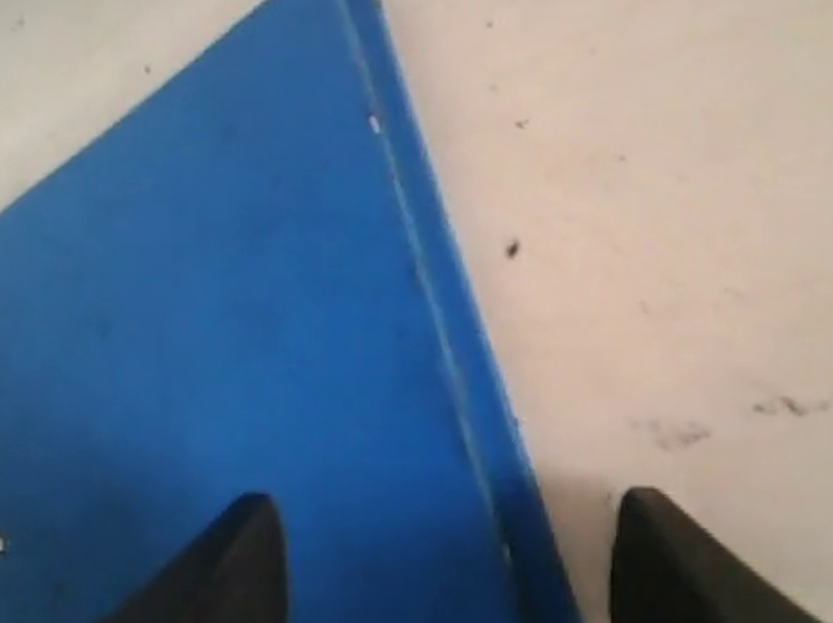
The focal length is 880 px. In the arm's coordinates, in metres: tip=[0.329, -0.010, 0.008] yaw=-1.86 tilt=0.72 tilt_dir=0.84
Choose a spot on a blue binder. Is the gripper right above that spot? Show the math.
Blue binder: at (226, 392)
Spot straight below the gripper: (501, 530)
Gap right in the image ≈ -0.062 m
Gap up in the image ≈ 0.014 m
Image right, in the arm's axes = (cos(yaw), sin(yaw)) = (cos(-1.86), sin(-1.86)) = (-0.285, -0.958)
Image up, in the arm's axes = (-sin(yaw), cos(yaw)) = (0.958, -0.285)
Move = gap right × image right + gap up × image up = -0.062 × (-0.285, -0.958) + 0.014 × (0.958, -0.285) = (0.031, 0.055) m
Goal = tip + move = (0.329, -0.010) + (0.031, 0.055) = (0.360, 0.045) m
Distance to move = √(0.031² + 0.055²) = 0.063 m
Lined up (within 0.02 m)? 0.063 ≥ 0.02, so no
